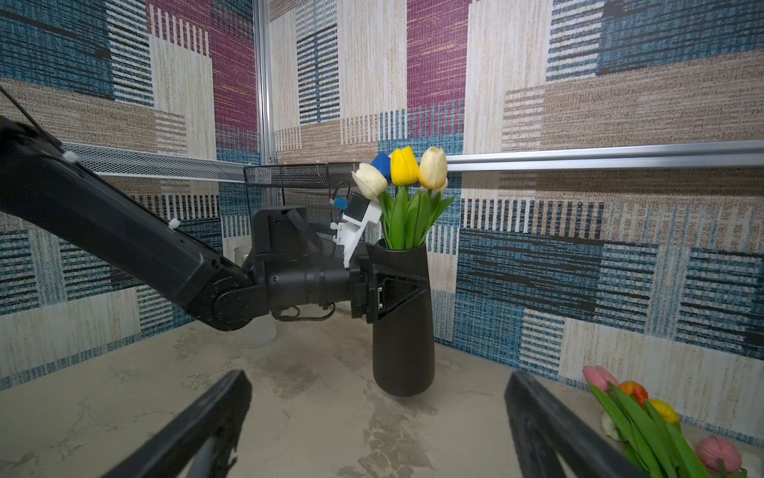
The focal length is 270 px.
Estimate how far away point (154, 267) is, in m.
0.267
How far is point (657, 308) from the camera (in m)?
0.441
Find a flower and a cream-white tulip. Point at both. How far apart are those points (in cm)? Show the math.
Flower: at (433, 168), depth ≈ 32.8 cm
Cream-white tulip: at (370, 180), depth ≈ 31.6 cm
Difference in the image plane ≈ 7.9 cm
Depth difference = 32.8 − 31.6 = 1.2 cm
Total distance = √(difference in the image plane² + depth difference²) = √(7.9² + 1.2²) = 8.0 cm
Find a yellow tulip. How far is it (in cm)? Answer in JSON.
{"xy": [667, 412], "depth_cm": 37.0}
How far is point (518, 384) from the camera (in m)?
0.088
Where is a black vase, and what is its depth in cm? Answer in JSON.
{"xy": [404, 344], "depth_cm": 38.2}
